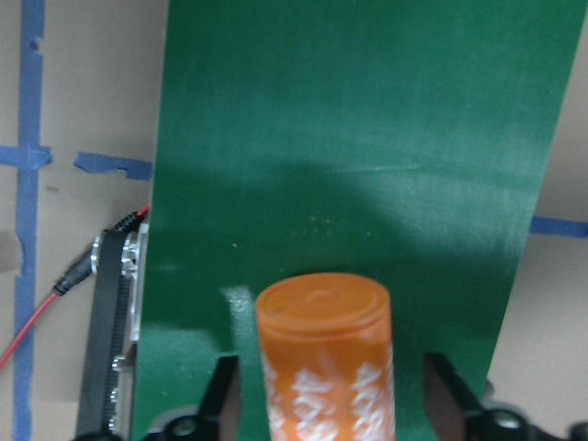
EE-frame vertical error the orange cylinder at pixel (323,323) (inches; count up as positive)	1.1
